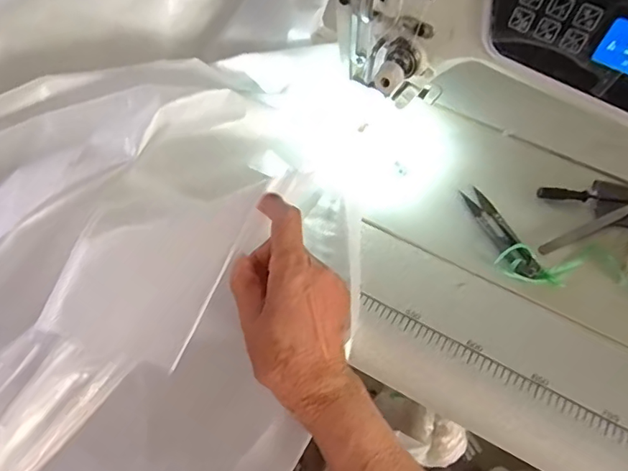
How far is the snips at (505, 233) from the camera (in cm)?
43.9
